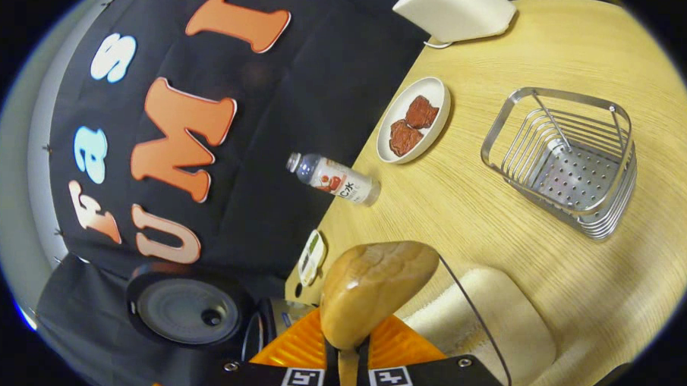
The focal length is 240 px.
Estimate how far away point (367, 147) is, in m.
0.683
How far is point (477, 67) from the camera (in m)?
0.328
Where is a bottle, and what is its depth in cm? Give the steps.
Location: (330, 177)
Edge pixels: (288, 160), (377, 195)
Size in pixels = sqrt((377 - 288)**2 + (195 - 160)**2) = 96 px
Actual size ~ 19.2 cm
Depth = focal length * actual size / size in pixels = 240 * 19.2 / 96 = 48.0 cm
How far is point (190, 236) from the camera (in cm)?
72.6
